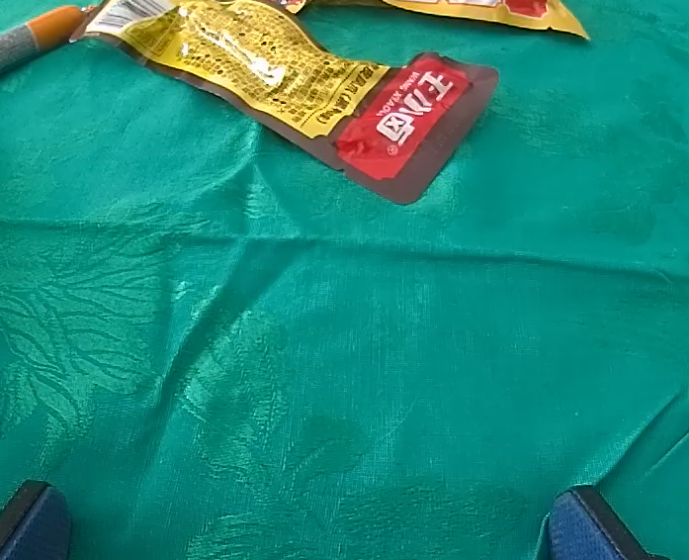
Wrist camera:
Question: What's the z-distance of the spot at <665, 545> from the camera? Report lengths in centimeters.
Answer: approximately 10.7 cm

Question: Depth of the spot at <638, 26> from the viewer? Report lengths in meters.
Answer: approximately 0.270 m

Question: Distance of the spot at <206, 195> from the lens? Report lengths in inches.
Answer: approximately 6.6 in

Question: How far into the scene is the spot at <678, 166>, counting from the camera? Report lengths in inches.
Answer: approximately 7.5 in

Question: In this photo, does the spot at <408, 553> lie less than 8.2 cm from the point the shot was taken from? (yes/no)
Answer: no

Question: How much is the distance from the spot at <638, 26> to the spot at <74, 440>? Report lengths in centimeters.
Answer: approximately 30.8 cm

